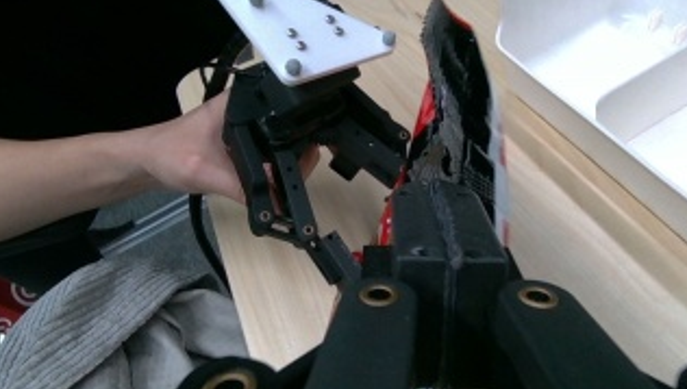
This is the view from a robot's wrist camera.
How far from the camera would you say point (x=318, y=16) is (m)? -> Point (x=318, y=16) sits about 0.213 meters away.
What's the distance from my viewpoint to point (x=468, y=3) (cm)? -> 45.7 centimeters, roughly.
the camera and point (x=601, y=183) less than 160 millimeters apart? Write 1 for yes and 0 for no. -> 0
